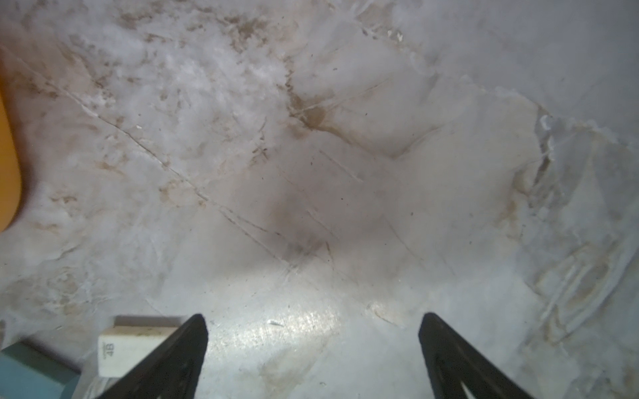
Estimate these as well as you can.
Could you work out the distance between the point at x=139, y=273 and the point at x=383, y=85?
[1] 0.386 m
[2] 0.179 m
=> 2
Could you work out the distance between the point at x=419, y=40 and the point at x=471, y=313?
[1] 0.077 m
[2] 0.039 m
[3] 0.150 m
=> 3
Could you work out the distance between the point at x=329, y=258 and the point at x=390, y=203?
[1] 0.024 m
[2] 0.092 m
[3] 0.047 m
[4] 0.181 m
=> 3
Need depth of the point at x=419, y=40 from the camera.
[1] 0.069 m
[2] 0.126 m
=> 2
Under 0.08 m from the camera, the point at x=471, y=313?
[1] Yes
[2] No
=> 2
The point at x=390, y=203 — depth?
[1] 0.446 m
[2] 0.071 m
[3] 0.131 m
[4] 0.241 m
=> 3
